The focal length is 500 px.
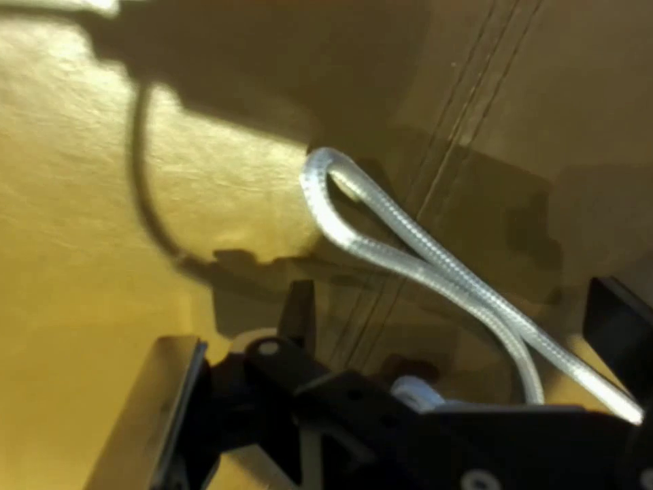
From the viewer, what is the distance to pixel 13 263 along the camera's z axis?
16.8 centimetres

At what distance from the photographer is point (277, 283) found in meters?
0.169

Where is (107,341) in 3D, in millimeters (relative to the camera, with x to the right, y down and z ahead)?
(-74, 33, 176)

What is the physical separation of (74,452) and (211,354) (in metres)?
0.063

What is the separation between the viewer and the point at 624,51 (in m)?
0.143

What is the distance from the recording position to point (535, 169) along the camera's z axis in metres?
0.154

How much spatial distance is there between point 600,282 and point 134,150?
14.7cm

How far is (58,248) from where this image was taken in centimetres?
16.7

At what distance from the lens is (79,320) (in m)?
0.174

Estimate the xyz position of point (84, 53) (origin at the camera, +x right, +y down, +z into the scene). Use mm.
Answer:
(-70, -56, 151)

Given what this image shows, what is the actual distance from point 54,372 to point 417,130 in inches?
5.80

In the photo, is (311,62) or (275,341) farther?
(311,62)

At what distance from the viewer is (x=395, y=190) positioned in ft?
0.520

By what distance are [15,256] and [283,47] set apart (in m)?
0.108

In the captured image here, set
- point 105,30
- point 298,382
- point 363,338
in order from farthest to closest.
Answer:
point 363,338
point 105,30
point 298,382

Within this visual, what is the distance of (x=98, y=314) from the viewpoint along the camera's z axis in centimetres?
17.3

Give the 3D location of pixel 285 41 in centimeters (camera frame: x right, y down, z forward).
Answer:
(-1.2, -6.0, 14.8)

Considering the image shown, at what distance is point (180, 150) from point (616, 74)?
13.5 centimetres

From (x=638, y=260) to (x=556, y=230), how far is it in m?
0.029

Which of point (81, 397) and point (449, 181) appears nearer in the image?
point (449, 181)

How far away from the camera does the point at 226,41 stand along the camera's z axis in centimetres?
14.9

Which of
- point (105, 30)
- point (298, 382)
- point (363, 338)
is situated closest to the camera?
point (298, 382)

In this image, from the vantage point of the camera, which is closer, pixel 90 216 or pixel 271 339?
pixel 271 339
